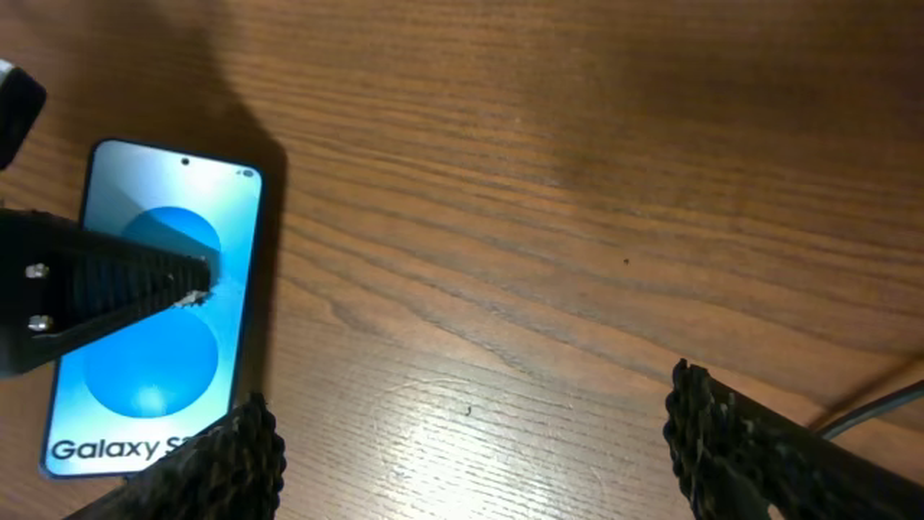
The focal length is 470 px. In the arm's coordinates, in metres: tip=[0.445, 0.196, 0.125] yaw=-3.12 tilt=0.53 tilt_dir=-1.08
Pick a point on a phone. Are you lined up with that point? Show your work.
Phone: at (142, 390)
Going straight down, the gripper lands at: (530, 343)
Error right in the image ≈ -0.182 m
Error up in the image ≈ -0.024 m
Image right, in the arm's axes = (cos(yaw), sin(yaw)) = (cos(-3.12), sin(-3.12)) = (-1.000, -0.022)
Image up, in the arm's axes = (-sin(yaw), cos(yaw)) = (0.022, -1.000)
Move = error right × image right + error up × image up = -0.182 × (-1.000, -0.022) + (-0.024) × (0.022, -1.000) = (0.181, 0.028) m
Target = tip + move = (0.445, 0.196) + (0.181, 0.028) = (0.626, 0.224) m
Length of the move = √(0.181² + 0.028²) = 0.183 m
Lined up (within 0.02 m)? 0.183 ≥ 0.02, so no
